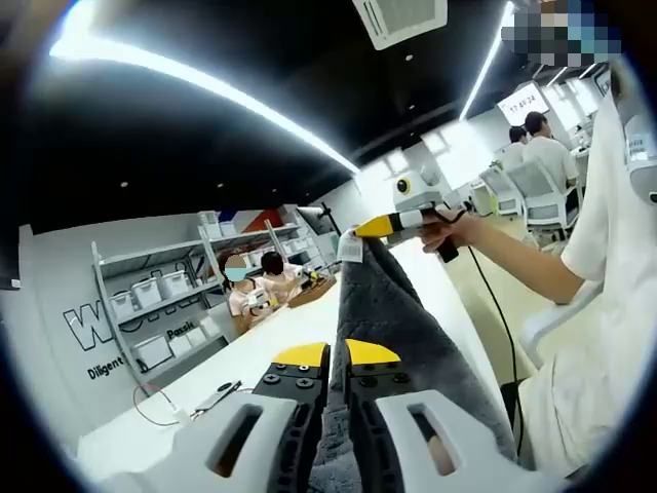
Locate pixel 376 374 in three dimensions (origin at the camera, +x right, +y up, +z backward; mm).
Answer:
(17, -50, -74)

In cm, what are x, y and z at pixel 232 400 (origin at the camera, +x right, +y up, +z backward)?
(-3.3, -4.9, -5.2)

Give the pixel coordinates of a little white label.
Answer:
[351, 247]

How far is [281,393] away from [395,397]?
1.50 inches

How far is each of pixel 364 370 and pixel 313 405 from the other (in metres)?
0.028

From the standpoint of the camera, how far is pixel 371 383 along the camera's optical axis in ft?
0.226

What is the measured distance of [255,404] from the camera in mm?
52

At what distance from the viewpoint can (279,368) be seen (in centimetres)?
7.6

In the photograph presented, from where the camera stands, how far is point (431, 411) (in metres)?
0.046

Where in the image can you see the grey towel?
(400, 313)

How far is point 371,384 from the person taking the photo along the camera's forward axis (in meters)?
0.068

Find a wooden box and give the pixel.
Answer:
[312,291]

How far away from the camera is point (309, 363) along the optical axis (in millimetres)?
83

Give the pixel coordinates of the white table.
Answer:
(257, 354)

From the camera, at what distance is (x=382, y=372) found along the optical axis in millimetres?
75

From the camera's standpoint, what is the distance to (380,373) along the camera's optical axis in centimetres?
7.4
